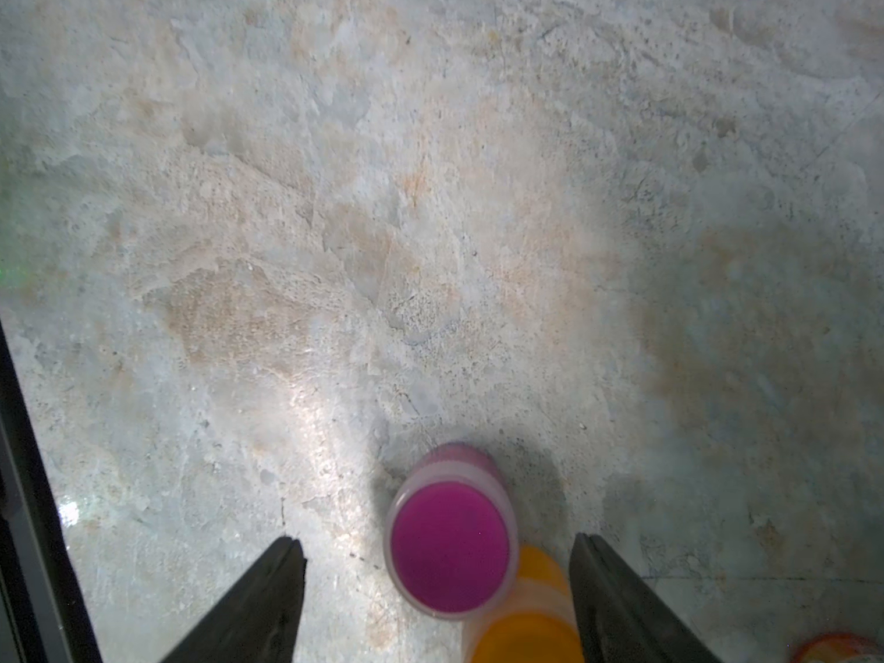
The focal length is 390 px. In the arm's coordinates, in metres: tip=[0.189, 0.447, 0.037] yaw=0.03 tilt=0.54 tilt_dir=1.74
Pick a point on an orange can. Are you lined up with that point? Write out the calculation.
Orange can: at (524, 631)
Going straight down, the gripper lands at: (432, 556)
Error right in the image ≈ 0.023 m
Error up in the image ≈ -0.016 m
Image right, in the arm's axes = (cos(yaw), sin(yaw)) = (cos(0.03), sin(0.03)) = (1.000, 0.030)
Image up, in the arm's axes = (-sin(yaw), cos(yaw)) = (-0.030, 1.000)
Move = error right · image right + error up · image up = 0.023 · (1.000, 0.030) + (-0.016) · (-0.030, 1.000) = (0.023, -0.015) m
Target = tip + move = (0.189, 0.447) + (0.023, -0.015) = (0.212, 0.432) m
Length of the move = √(0.023² + (-0.015)²) = 0.027 m
Lined up (within 0.02 m)? 0.027 ≥ 0.02, so no
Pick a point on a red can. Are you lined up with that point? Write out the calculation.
Red can: at (853, 660)
Going straight down, the gripper lands at: (432, 556)
Error right in the image ≈ 0.113 m
Error up in the image ≈ -0.029 m
Image right, in the arm's axes = (cos(yaw), sin(yaw)) = (cos(0.03), sin(0.03)) = (1.000, 0.030)
Image up, in the arm's axes = (-sin(yaw), cos(yaw)) = (-0.030, 1.000)
Move = error right · image right + error up · image up = 0.113 · (1.000, 0.030) + (-0.029) · (-0.030, 1.000) = (0.114, -0.026) m
Target = tip + move = (0.189, 0.447) + (0.114, -0.026) = (0.303, 0.421) m
Length of the move = √(0.114² + (-0.026)²) = 0.117 m
Lined up (within 0.02 m)? 0.117 ≥ 0.02, so no
